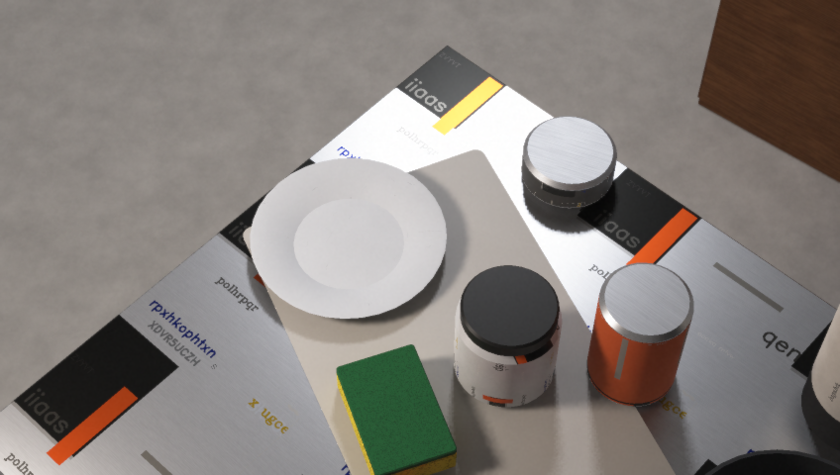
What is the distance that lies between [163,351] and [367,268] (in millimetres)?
189

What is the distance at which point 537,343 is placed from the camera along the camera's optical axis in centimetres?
115.2

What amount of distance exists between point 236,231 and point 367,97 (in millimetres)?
1285

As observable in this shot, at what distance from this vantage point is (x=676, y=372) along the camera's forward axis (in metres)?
1.214

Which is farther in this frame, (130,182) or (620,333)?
(130,182)

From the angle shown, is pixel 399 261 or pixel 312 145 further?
pixel 312 145

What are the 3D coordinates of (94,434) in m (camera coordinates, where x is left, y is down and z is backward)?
(0.265, 0.161, -1.208)

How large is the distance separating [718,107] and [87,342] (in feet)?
5.074

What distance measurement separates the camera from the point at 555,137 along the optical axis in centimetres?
134.3

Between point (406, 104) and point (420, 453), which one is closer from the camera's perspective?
point (420, 453)

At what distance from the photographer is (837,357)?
3.701 feet

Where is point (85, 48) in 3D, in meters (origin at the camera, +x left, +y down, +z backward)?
(0.597, -0.337, -2.650)

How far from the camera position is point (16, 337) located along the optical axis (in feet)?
7.561

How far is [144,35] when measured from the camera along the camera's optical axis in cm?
267.0

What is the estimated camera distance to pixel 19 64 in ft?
8.624

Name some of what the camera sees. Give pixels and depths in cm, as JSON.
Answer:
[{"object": "jar", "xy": [506, 335], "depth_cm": 115.2}, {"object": "can", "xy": [639, 333], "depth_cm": 113.5}]

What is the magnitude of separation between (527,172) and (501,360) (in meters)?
0.235

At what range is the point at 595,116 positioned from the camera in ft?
8.408
